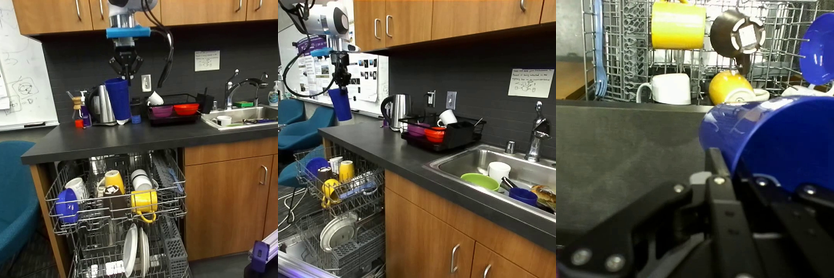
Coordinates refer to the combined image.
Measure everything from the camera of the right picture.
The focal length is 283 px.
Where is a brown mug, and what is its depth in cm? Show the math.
Pixel: (729, 32)
Endpoints: (725, 57), (747, 15)
Span in the image = sqrt((747 - 725)**2 + (57 - 15)**2) = 47 px
Actual span ~ 8.1 cm
Distance from the camera = focal length * actual span / span in the image = 283 * 8.1 / 47 = 48.8 cm
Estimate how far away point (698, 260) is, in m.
0.08
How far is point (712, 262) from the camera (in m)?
0.08
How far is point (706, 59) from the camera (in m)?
0.64
